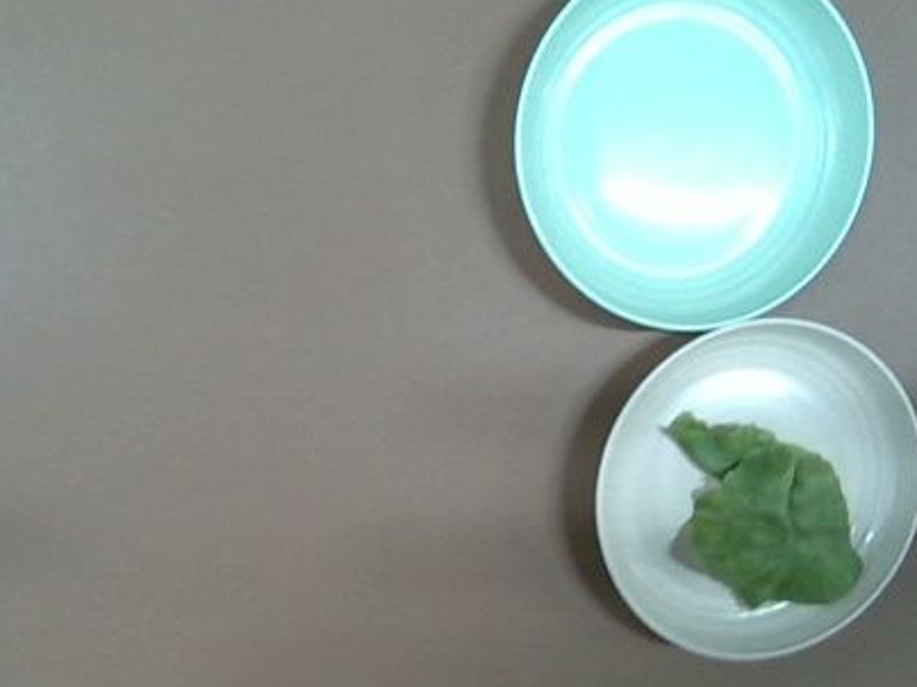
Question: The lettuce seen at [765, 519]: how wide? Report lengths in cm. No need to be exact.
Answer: 9 cm.

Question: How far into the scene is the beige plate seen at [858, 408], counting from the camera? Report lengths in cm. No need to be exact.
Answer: 51 cm.

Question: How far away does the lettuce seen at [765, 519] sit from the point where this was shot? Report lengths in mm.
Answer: 500 mm.

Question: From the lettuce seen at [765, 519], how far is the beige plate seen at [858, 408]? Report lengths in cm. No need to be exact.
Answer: 9 cm.

